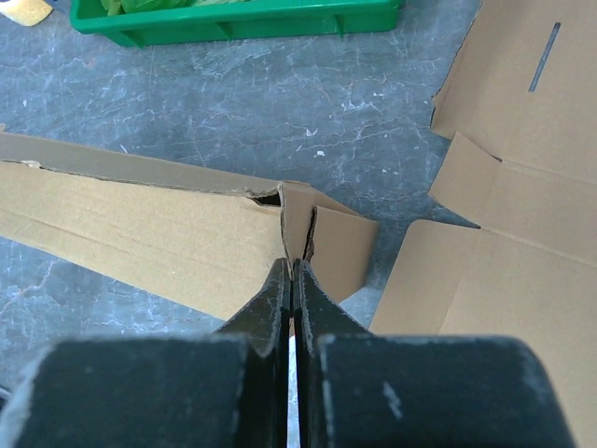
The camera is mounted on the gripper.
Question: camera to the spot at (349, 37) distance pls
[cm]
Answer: Looks like 35.9 cm.

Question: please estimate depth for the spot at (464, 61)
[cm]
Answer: Estimated at 31.8 cm.

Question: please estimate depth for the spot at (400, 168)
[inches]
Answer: Estimated at 12.9 in.

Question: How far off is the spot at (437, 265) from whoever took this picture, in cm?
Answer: Maybe 29.9 cm.

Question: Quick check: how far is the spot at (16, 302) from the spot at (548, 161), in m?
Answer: approx 0.623 m

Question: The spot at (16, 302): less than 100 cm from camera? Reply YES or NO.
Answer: YES

